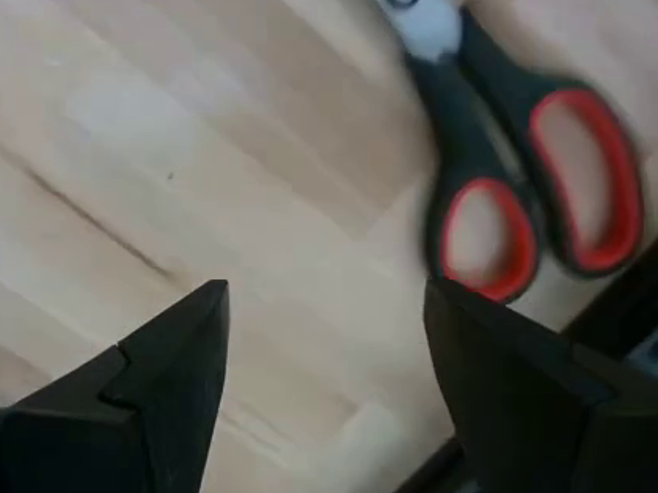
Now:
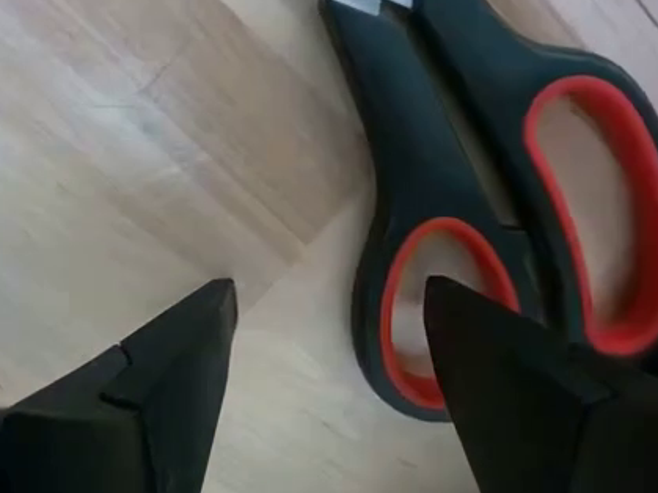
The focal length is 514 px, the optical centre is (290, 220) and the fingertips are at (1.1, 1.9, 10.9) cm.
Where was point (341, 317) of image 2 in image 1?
[416, 247]
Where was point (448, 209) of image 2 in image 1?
[484, 174]
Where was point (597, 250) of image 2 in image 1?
[584, 200]
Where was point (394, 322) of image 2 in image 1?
[452, 252]
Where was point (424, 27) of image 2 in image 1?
[466, 63]
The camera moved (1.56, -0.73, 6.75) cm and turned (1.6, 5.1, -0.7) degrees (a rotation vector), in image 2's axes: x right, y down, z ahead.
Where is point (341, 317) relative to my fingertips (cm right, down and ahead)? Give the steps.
In image 1: (416, 247)
Lens distortion: small
Corrected for the turn = (416, 247) rotated by (-1.6, -5.1, 0.7) degrees = (368, 262)
Disparity in y = 262 − 317 = -55 px
Pixels from centre = 262 − 220 = 42 px
Depth = (focal length × move down − pixels from centre × move ahead) / disparity = (514 × (-0.73) − 42 × 6.75) / (-55) = (-375.22 − 283.5) / (-55) = -658.72 / (-55) = 12.0 cm
Right of the camera = (x − centre x) × depth / focal length = (341 − 290) × 12.0 / 514 = 1.2 cm
Down from the camera = (y − centre y) × depth / focal length = (317 − 220) × 12.0 / 514 = 2.3 cm
From the fingertips = (right, down, depth) − fingertips = (1.2, 2.3, 12.0) − (1.1, 1.9, 10.9) = (0.1, 0.4, 1.1) cm
If I closed now, would that point be between the fingertips? maybe
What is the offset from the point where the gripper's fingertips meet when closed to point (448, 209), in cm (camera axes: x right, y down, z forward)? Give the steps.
In image 1: (484, 174)
Lens distortion: small, but the parallax is too slight for a reliable depth
Estimated depth ≈ 9.9 cm
Right of the camera = (x − centre x) × depth / focal length = (448 − 290) × 9.9 / 514 = 3.0 cm
Down from the camera = (y − centre y) × depth / focal length = (209 − 220) × 9.9 / 514 = -0.2 cm
From the fingertips = (right, down, depth) − fingertips = (3.0, -0.2, 9.9) − (1.1, 1.9, 10.9) = (1.9, -2.1, -1.0) cm
If I closed now, would that point be between the fingertips? no
